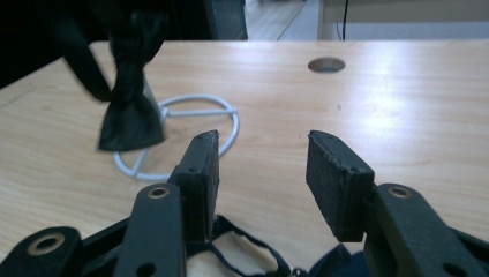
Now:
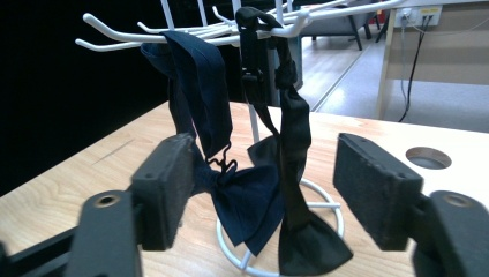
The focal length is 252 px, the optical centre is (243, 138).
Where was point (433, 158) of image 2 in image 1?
[331, 66]
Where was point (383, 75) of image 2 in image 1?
[320, 19]
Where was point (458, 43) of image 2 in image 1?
out of view
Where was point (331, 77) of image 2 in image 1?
[276, 30]
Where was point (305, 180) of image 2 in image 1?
[209, 96]
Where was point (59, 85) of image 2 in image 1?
out of view
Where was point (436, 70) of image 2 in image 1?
[366, 11]
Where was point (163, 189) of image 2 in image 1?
on the gripper
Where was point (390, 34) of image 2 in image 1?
out of view
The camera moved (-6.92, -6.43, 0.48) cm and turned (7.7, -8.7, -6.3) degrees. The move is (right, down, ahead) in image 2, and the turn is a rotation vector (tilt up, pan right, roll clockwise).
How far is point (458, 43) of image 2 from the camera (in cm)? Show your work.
Match in image 1: out of view, so can't triangulate
Depth ≈ 109.7 cm
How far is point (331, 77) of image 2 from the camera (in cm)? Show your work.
Match in image 1: (276, 30)
Lens distortion: small
Without the rotation = (276, 30) rotated by (-7.7, 8.7, 6.3) degrees = (323, 71)
Parallax in x = 323 − 331 = -8 px, too small to triangulate
Depth ≈ 232.5 cm
